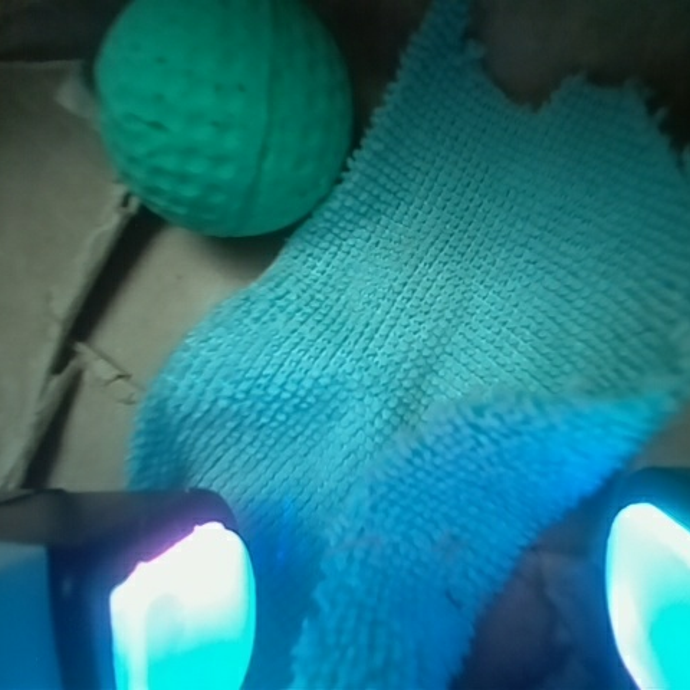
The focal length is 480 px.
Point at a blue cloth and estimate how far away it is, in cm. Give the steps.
Pixel: (462, 345)
Opposite edges: (259, 607), (640, 94)
Apparent size = √((640 − 259)² + (607 − 94)²) = 639 px
Actual size ≈ 10.4 cm
Distance from the camera = focal length × actual size / apparent size = 480 × 10.4 / 639 = 7.8 cm
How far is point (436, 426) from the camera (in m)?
0.07
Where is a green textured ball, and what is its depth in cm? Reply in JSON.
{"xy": [226, 104], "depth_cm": 6.0}
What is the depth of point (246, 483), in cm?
7.8
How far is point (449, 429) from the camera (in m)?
0.07
